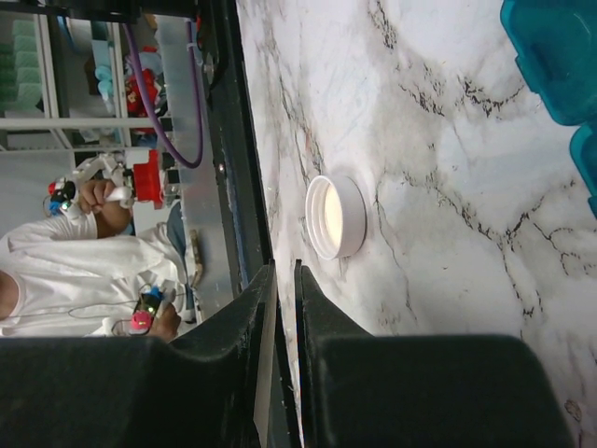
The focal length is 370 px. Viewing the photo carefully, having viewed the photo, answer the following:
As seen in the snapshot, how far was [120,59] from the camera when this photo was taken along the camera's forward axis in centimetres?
188.1

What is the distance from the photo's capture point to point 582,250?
8.2 cm

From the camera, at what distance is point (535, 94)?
0.288 feet

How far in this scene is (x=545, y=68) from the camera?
2.52 inches

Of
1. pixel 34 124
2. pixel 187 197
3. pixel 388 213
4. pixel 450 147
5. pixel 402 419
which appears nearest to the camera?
pixel 402 419

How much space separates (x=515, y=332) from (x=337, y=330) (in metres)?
0.055

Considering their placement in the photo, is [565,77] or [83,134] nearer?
[565,77]

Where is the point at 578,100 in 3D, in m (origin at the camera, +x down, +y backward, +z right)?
(-0.021, -0.059, 0.046)

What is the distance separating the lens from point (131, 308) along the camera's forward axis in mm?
1061

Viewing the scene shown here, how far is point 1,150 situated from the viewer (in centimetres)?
208.9

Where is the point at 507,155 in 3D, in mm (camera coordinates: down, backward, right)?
(-19, -96, 55)

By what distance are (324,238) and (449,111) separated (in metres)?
0.101

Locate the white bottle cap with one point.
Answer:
[336, 217]

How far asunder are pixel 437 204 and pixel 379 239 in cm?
3.8

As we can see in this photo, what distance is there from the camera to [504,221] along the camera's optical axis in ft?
0.327

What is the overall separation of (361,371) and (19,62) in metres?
2.486

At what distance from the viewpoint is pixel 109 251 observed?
1.078 m

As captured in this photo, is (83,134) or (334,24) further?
(83,134)
